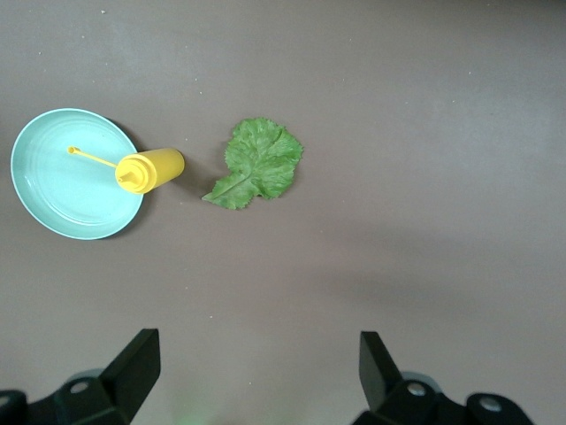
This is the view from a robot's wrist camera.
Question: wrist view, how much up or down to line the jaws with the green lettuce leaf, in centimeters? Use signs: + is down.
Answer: -10.7

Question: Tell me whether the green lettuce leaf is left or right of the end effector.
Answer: left

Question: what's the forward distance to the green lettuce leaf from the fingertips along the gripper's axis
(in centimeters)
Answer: 37.9

